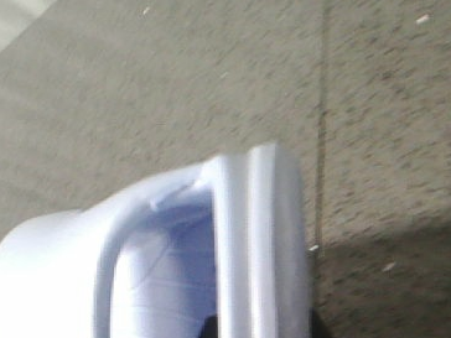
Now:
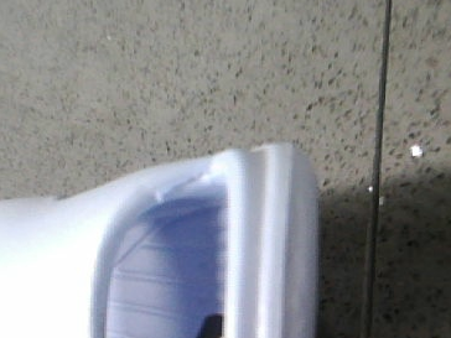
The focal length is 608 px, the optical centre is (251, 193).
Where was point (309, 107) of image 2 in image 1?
hidden
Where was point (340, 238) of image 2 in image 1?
hidden
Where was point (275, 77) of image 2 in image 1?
hidden
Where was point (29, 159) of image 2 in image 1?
hidden
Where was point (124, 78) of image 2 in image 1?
hidden
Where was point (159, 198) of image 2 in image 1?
moved
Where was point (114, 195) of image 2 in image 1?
moved
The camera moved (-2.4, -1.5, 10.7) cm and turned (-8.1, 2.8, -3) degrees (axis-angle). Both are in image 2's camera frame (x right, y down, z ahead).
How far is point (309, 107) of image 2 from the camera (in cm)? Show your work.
Same point in image 1: hidden, so can't triangulate
Estimated depth ≈ 24.4 cm
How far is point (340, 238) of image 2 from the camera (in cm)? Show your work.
Same point in image 1: hidden, so can't triangulate
Estimated depth ≈ 21.5 cm
